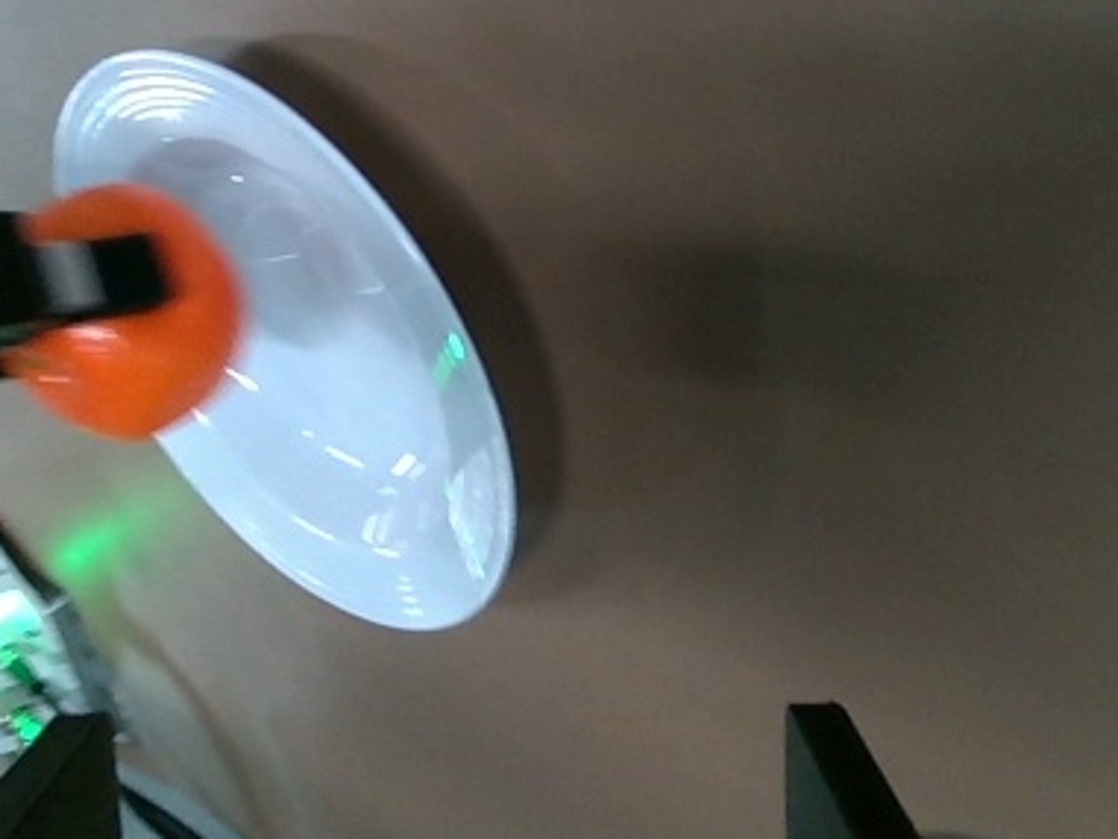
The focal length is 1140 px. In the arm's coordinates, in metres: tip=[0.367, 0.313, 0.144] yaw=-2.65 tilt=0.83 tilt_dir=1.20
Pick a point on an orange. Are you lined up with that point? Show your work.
Orange: pixel (136, 321)
Spot straight below the gripper: (881, 286)
Gap right in the image ≈ -0.183 m
Gap up in the image ≈ -0.048 m
Image right, in the arm's axes = (cos(yaw), sin(yaw)) = (cos(-2.65), sin(-2.65)) = (-0.882, -0.472)
Image up, in the arm's axes = (-sin(yaw), cos(yaw)) = (0.472, -0.882)
Move = gap right × image right + gap up × image up = -0.183 × (-0.882, -0.472) + (-0.048) × (0.472, -0.882) = (0.139, 0.129) m
New position = tip + move = (0.367, 0.313) + (0.139, 0.129) = (0.506, 0.442) m
Distance to move = √(0.139² + 0.129²) = 0.190 m
Lined up (within 0.02 m)? 0.190 ≥ 0.02, so no
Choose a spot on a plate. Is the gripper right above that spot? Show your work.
Plate: pixel (335, 409)
Spot straight below the gripper: (881, 286)
Gap right in the image ≈ -0.181 m
Gap up in the image ≈ -0.123 m
Image right, in the arm's axes = (cos(yaw), sin(yaw)) = (cos(-2.65), sin(-2.65)) = (-0.882, -0.472)
Image up, in the arm's axes = (-sin(yaw), cos(yaw)) = (0.472, -0.882)
Move = gap right × image right + gap up × image up = -0.181 × (-0.882, -0.472) + (-0.123) × (0.472, -0.882) = (0.102, 0.194) m
New position = tip + move = (0.367, 0.313) + (0.102, 0.194) = (0.469, 0.507) m
Distance to move = √(0.102² + 0.194²) = 0.219 m
Lined up (within 0.02 m)? 0.219 ≥ 0.02, so no
